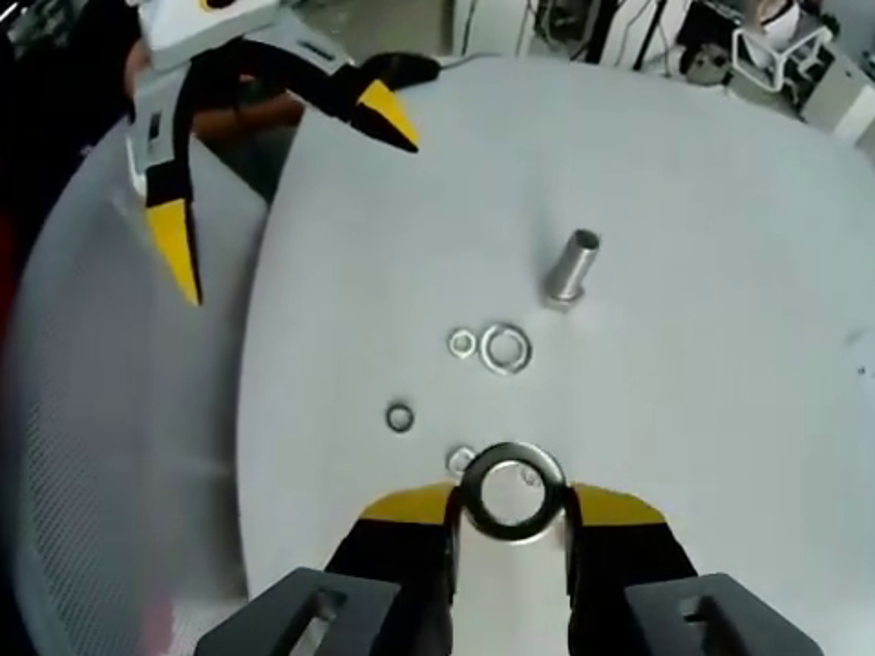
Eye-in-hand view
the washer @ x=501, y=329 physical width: 0.034 m.
